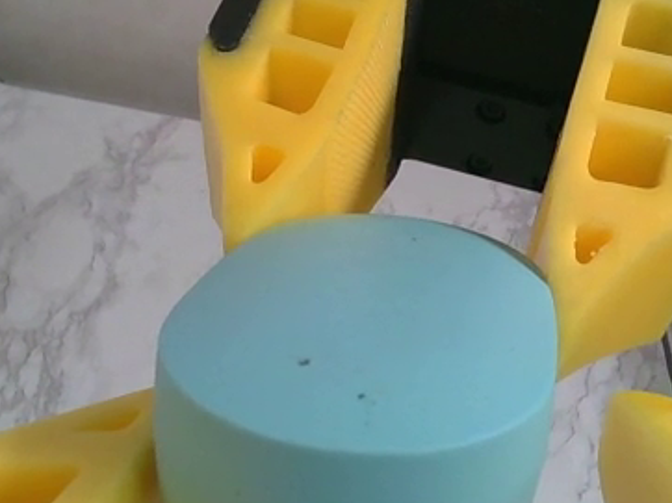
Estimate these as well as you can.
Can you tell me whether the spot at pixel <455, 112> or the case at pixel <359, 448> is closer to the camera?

the case at pixel <359, 448>

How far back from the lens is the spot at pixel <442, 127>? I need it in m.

0.164 meters

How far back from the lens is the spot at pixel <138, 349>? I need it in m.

0.539 meters

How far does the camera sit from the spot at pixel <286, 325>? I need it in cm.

6.7 centimeters

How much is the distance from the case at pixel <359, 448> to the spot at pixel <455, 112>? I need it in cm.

11.8 centimeters

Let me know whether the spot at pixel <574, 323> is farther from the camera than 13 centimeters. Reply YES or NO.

NO

